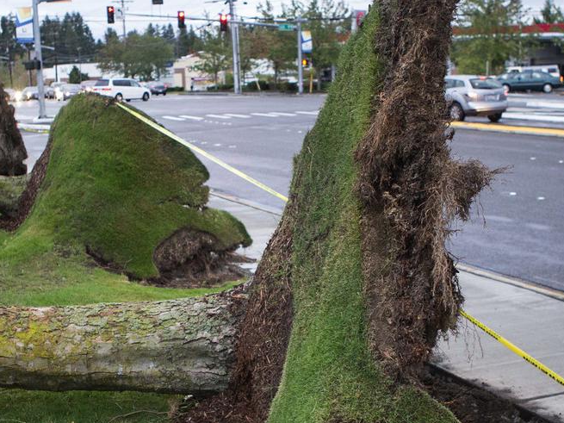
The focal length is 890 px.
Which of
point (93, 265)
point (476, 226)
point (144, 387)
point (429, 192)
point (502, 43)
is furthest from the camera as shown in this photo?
point (502, 43)

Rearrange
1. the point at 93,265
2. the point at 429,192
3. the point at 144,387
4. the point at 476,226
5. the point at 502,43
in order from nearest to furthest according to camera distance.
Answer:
the point at 429,192
the point at 144,387
the point at 93,265
the point at 476,226
the point at 502,43

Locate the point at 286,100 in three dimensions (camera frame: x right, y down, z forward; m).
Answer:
(0.23, -6.56, 53.24)

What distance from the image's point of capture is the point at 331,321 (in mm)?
4161

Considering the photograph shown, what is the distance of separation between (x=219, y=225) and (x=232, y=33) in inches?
2456

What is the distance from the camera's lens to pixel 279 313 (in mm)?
4820

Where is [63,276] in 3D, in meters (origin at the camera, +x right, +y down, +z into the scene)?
(-2.19, 0.66, 8.79)

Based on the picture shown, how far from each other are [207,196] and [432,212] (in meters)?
6.14

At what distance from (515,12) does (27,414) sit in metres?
59.9

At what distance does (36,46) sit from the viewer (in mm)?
41970

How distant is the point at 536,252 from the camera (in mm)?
10867

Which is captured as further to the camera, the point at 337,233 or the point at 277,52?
the point at 277,52

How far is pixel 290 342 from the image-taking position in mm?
4482

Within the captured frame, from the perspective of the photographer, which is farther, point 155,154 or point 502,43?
point 502,43

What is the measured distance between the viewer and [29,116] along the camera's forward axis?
155ft

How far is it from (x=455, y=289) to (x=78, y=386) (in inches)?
89.8

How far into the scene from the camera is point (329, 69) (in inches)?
2757

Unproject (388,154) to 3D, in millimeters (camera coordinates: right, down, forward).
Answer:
(483, -255, 4073)

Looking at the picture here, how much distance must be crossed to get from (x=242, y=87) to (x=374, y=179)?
70623mm

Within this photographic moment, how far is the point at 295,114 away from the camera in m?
39.4

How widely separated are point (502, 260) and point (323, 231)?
6.46 metres

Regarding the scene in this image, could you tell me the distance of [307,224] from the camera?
4719 mm

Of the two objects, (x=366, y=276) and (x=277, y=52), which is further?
(x=277, y=52)
